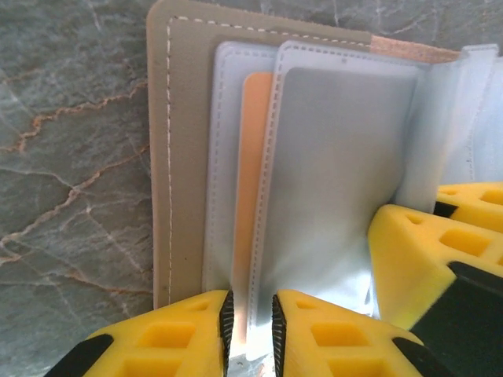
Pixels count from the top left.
Need depth of the tan-orange plastic card at (253, 181) from the camera. No need to be exact. Tell me briefly.
Its depth is about 8 centimetres.

Which way and how far, horizontally and vertically, to line the fingers up with the tan-orange plastic card at (253, 181)? No need to be exact. Tell me briefly.
Adjust 0 centimetres right and 4 centimetres up.

